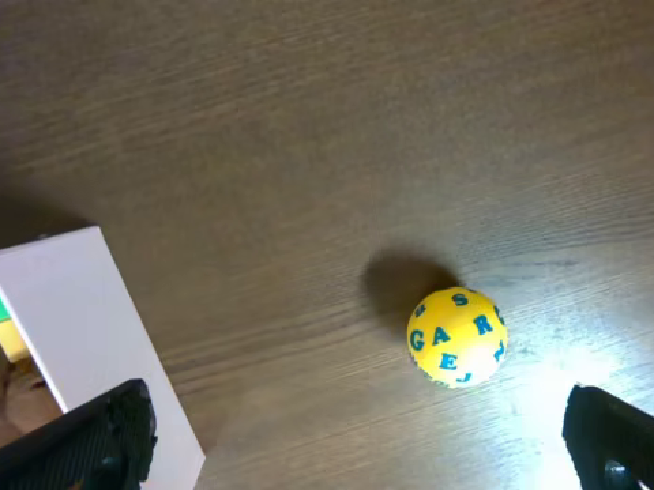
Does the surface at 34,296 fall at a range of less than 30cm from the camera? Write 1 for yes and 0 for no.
1
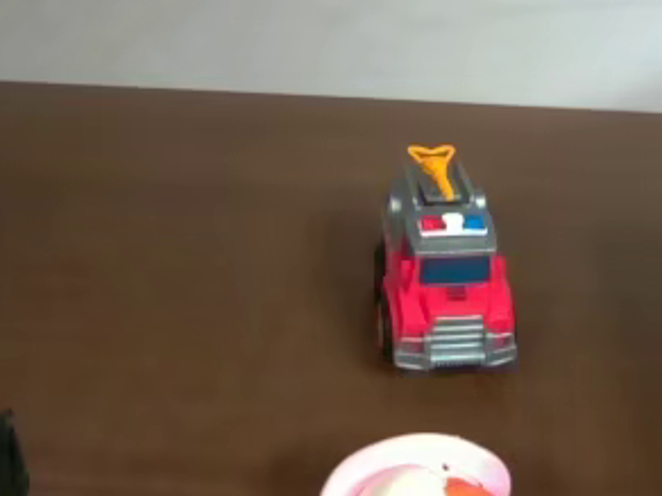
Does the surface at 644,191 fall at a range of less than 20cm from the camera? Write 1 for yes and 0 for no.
0
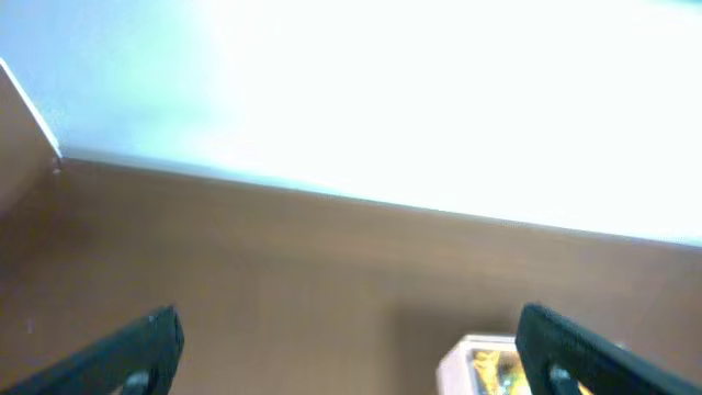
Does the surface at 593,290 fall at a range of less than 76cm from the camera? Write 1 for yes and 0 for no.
1
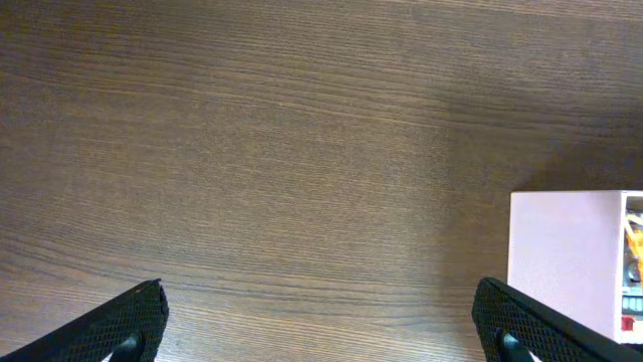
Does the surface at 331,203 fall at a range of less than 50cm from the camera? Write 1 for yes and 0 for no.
1
